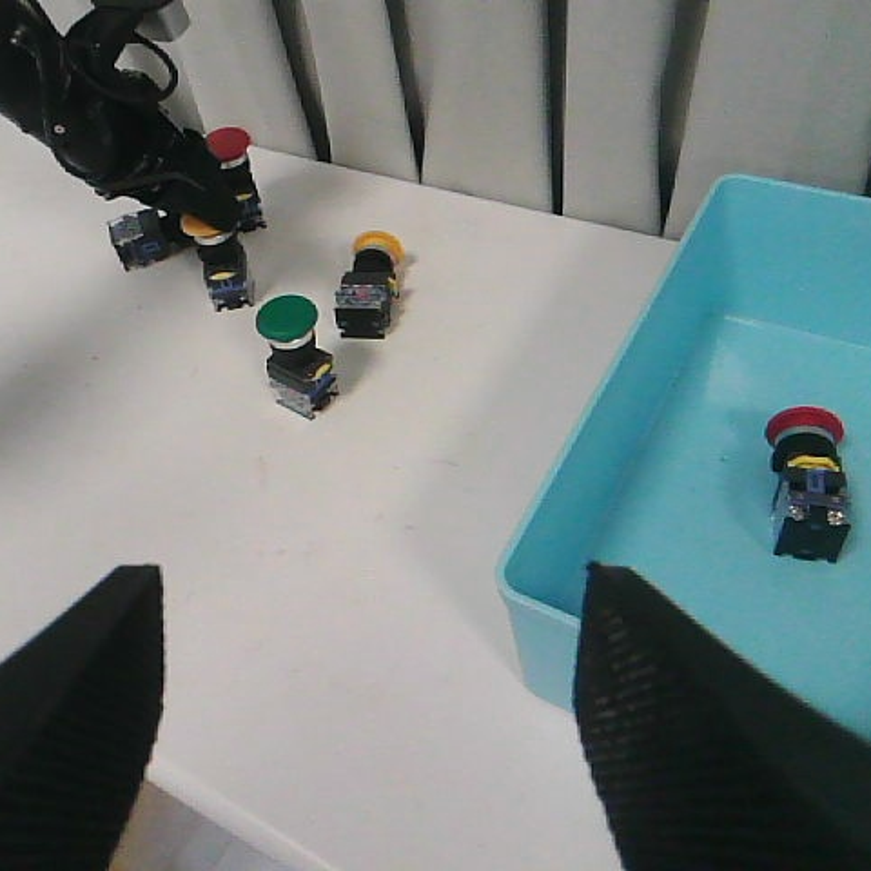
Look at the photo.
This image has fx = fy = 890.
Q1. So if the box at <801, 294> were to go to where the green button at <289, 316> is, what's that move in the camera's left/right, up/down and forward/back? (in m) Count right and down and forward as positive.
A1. -0.312, 0.013, -0.007

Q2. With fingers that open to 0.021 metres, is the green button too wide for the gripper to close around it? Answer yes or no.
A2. Yes

